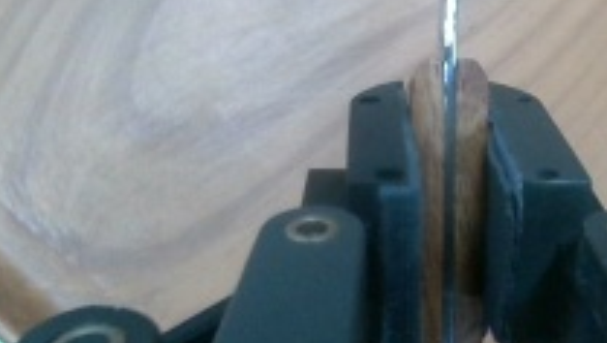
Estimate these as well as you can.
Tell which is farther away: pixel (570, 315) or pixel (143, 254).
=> Pixel (143, 254).
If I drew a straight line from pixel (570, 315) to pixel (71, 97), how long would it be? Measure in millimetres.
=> 109 millimetres.
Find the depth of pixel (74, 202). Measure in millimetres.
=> 138 millimetres.
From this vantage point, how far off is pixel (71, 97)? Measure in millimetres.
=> 141 millimetres.
